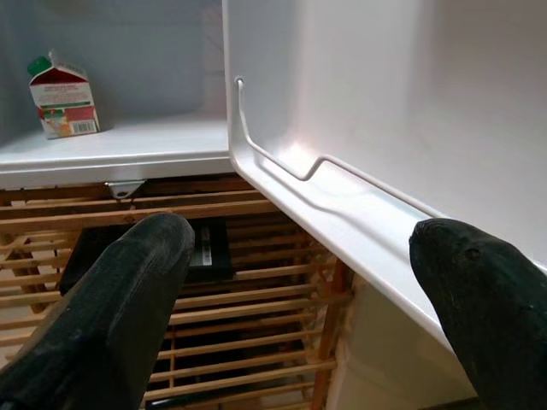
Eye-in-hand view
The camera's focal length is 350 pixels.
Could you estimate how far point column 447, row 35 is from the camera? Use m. Its depth is about 0.182 m.
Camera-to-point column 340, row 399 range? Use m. It's about 0.721 m away.
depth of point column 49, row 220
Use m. Maybe 0.376 m.
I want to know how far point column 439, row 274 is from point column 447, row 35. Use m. It's about 0.150 m.
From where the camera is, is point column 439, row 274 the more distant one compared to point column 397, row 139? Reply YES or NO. NO
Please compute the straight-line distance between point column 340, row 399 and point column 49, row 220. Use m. 0.653 m or so.
